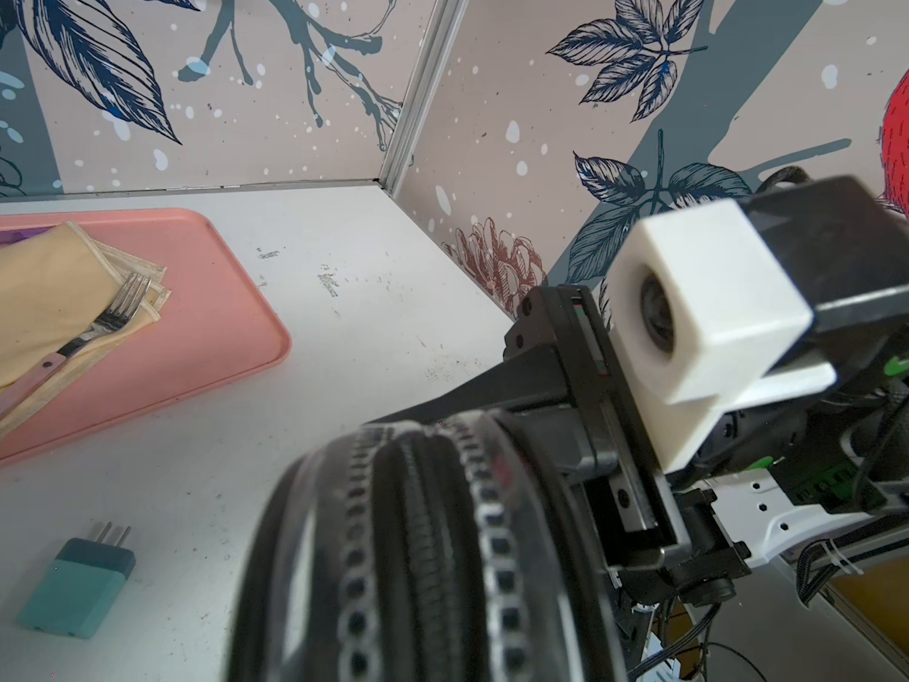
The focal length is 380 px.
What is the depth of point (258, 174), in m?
0.675
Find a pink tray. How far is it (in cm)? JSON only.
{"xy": [217, 337], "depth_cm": 42.8}
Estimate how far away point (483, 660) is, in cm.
5.4
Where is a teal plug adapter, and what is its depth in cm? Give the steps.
Position in the image: (89, 572)
Endpoints: (52, 562), (114, 600)
Apparent span = √((114 - 52)² + (600 - 562)²) = 73 px
Physical span ≈ 4.4 cm
Depth = focal length × physical span / apparent span = 380 × 4.4 / 73 = 22.9 cm
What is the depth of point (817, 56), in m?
0.449
